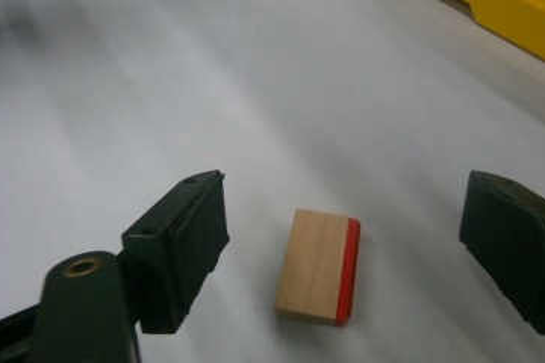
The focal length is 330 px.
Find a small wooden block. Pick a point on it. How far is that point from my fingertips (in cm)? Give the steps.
Where the fingertips would meet: pixel (343, 200), depth: about 11.2 cm
Small wooden block: pixel (314, 298), depth: about 10.3 cm
Ahead = object depth - fingertip depth = 10.3 - 11.2 = -0.9 cm
Right of the fingertips: about -1.0 cm
Down from the fingertips: about 3.0 cm
Total distance = sqrt(ahead^2 + right^2 + down^2) = sqrt((-0.9)^2 + (-1.0)^2 + 3.0^2) = 3.3 cm
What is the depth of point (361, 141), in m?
0.153
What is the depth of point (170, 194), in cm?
8.1
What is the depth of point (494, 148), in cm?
15.0
